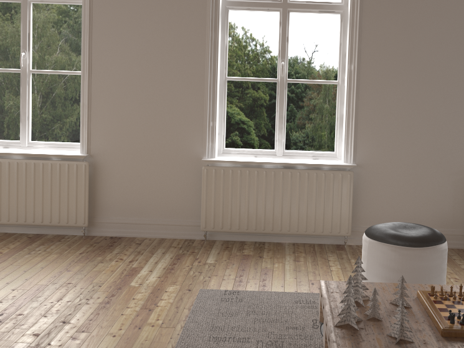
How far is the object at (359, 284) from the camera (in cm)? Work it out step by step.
Endpoints: (358, 257), (364, 305)
True size ~ 22.3 cm
Size in pixels = sqrt((364 - 358)**2 + (305 - 257)**2) = 48 px
Focal length ~ 550 px
Distance from the camera = focal length * true size / size in pixels = 550 * 22.3 / 48 = 255.5 cm
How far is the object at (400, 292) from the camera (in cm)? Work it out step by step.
Endpoints: (402, 276), (402, 305)
True size ~ 13.4 cm
Size in pixels = 305 - 276 = 29 px
Distance from the camera = focal length * true size / size in pixels = 550 * 13.4 / 29 = 254.1 cm
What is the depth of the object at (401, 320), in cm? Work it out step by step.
Endpoints: (401, 302), (408, 341)
True size ~ 15.5 cm
Size in pixels = sqrt((408 - 401)**2 + (341 - 302)**2) = 40 px
Distance from the camera = focal length * true size / size in pixels = 550 * 15.5 / 40 = 213.1 cm
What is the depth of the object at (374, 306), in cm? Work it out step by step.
Endpoints: (374, 287), (379, 320)
True size ~ 14.3 cm
Size in pixels = sqrt((379 - 374)**2 + (320 - 287)**2) = 33 px
Distance from the camera = focal length * true size / size in pixels = 550 * 14.3 / 33 = 238.3 cm
